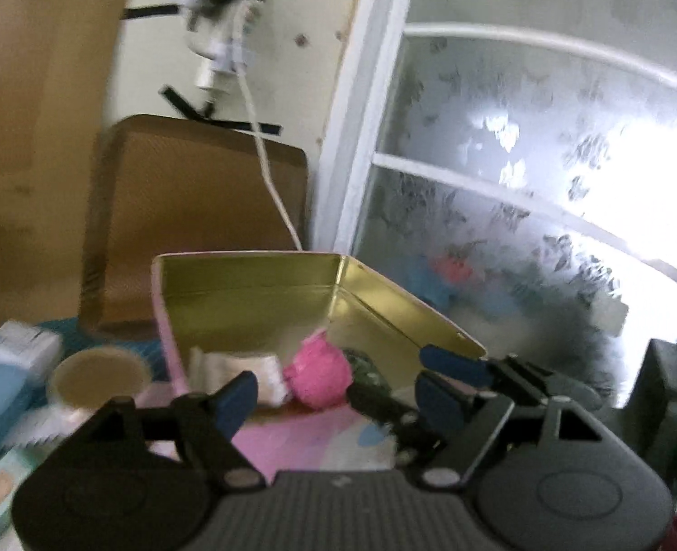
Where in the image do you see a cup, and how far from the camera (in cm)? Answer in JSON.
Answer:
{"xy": [96, 381], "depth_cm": 18.9}

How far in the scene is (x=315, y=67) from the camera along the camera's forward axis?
518 millimetres

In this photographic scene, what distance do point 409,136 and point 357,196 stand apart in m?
0.151

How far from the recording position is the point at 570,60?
319mm

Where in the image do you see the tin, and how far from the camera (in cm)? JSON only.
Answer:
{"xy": [405, 299], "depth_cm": 43.1}

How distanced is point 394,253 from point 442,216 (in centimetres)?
11.7

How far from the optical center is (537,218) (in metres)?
0.403

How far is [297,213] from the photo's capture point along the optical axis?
57.2 cm

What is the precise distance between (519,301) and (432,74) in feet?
1.297

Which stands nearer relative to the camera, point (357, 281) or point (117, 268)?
point (117, 268)

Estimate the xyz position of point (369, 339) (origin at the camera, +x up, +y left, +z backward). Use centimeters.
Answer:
(-8.2, -3.9, -42.3)

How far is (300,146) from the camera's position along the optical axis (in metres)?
0.574

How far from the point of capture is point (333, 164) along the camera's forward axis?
594mm

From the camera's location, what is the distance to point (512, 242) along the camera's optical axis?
437mm

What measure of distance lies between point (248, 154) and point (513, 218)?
39.6cm

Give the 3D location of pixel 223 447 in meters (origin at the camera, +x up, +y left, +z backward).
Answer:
(-0.040, 0.028, -0.069)

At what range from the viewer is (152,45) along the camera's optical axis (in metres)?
0.317

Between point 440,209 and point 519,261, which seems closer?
point 519,261

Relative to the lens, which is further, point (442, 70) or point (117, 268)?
point (442, 70)

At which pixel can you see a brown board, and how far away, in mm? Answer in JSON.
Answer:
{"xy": [197, 204], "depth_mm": 439}
